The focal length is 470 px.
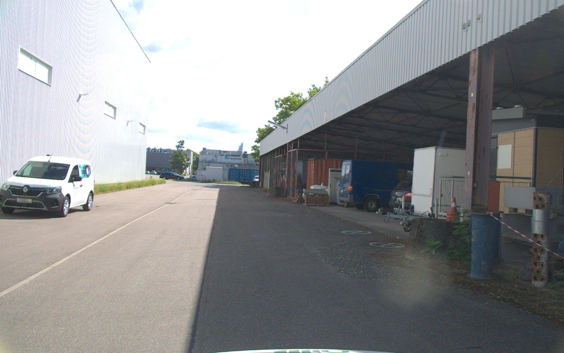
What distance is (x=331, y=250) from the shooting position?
1005cm

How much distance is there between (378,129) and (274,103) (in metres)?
42.1

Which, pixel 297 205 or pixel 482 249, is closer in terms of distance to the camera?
pixel 482 249

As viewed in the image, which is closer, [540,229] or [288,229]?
[540,229]

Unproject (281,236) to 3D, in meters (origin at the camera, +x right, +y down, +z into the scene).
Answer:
(-0.13, 1.53, 12.02)

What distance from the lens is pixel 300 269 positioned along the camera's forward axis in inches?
307

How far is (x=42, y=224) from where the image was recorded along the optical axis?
12.9m

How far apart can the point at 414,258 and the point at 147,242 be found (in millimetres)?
5867

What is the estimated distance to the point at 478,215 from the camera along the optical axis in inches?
290

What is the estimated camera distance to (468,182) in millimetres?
9123

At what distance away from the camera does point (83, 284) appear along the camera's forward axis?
6778 mm

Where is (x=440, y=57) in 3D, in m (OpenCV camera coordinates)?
(3.42, -2.45, 10.53)

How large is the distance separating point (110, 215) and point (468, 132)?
40.8 ft

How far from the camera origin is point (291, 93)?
71.9 m

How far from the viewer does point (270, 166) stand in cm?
5151

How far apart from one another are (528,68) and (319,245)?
9.99m

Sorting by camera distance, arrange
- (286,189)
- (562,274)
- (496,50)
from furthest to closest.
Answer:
1. (286,189)
2. (496,50)
3. (562,274)

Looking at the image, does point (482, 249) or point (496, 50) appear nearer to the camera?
point (482, 249)

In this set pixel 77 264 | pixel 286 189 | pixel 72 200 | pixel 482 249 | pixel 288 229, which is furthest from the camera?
pixel 286 189

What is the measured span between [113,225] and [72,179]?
8.61ft

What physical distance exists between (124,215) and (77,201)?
5.58 feet

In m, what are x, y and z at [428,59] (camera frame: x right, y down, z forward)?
(3.35, -2.57, 11.21)

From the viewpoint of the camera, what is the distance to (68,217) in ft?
49.4
